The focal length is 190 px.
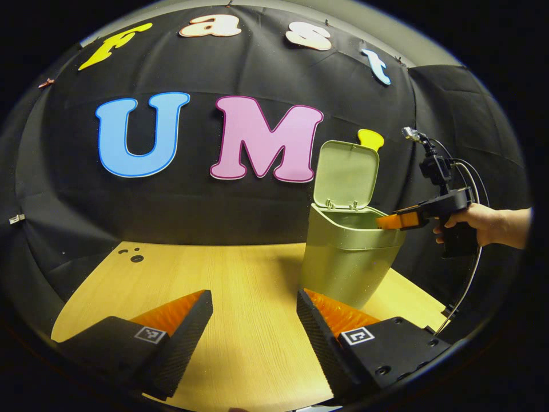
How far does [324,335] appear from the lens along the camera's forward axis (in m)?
0.076

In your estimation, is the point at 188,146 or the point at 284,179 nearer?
the point at 188,146

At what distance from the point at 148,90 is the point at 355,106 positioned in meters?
0.719

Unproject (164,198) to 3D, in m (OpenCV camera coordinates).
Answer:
(-0.356, -0.031, 0.519)

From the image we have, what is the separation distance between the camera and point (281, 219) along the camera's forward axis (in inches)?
26.50

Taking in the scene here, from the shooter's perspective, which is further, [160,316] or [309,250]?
[309,250]

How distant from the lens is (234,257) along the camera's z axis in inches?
25.06

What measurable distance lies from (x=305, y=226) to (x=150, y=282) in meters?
0.596

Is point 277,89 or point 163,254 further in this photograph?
point 163,254

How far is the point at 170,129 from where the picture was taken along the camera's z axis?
42.0cm

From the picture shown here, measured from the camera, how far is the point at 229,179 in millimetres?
550

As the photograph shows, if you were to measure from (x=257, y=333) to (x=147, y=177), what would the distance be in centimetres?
58.4

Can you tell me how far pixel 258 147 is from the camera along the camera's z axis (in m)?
0.530

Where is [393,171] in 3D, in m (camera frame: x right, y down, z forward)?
(0.612, -0.197, 0.775)

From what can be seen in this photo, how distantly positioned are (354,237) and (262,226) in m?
0.408

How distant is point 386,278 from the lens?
54.4 cm

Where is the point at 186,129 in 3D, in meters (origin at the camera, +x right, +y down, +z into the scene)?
(-0.248, -0.256, 0.444)

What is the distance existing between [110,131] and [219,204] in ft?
1.553

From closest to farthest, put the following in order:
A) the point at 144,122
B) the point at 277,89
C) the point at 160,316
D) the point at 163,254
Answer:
the point at 160,316, the point at 144,122, the point at 277,89, the point at 163,254

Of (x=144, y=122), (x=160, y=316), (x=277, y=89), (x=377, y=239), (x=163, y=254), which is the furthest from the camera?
(x=163, y=254)

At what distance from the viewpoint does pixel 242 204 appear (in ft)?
1.993

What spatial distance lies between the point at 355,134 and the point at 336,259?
1.802 ft

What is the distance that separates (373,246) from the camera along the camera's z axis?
314 mm
